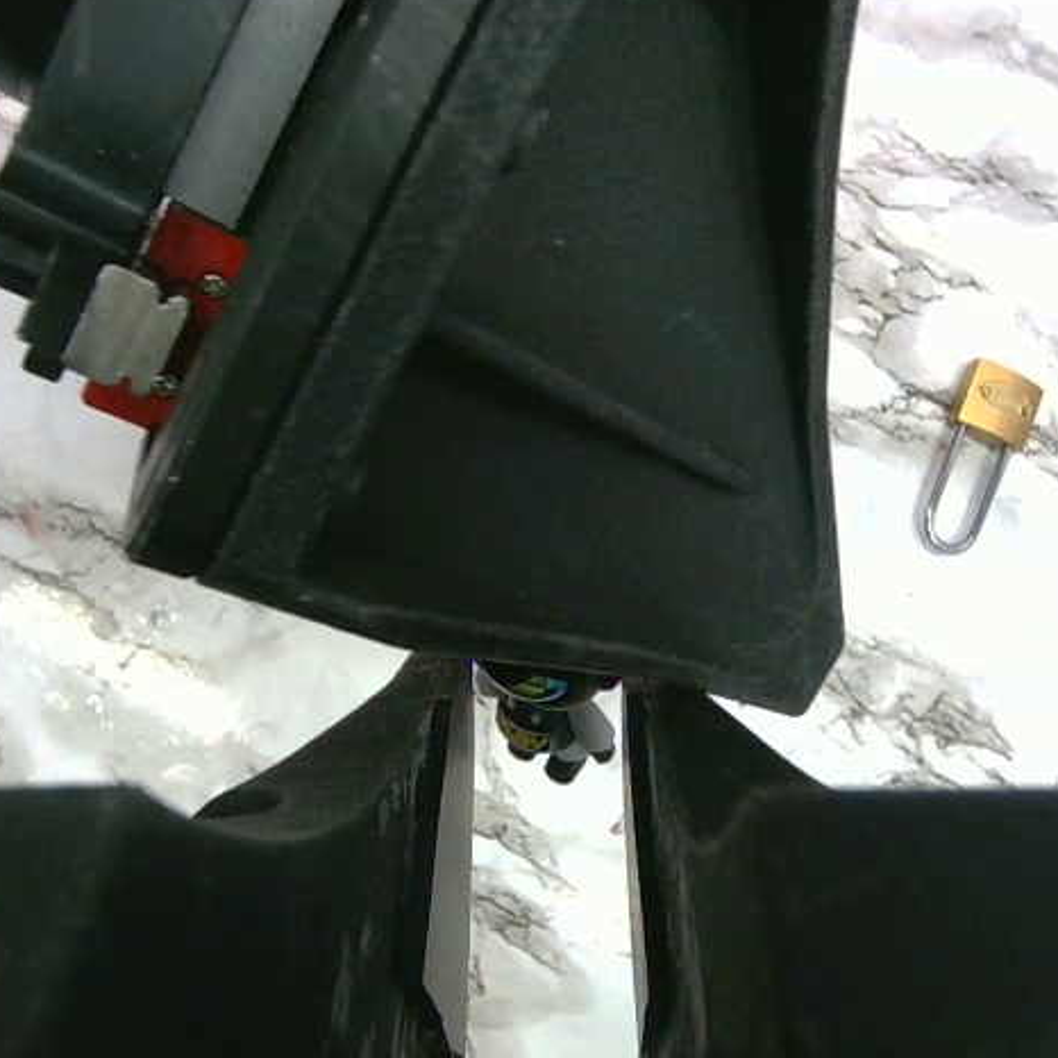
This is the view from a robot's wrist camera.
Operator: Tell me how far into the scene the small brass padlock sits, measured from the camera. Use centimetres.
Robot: 33.3 cm
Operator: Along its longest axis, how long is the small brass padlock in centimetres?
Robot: 7.3 cm
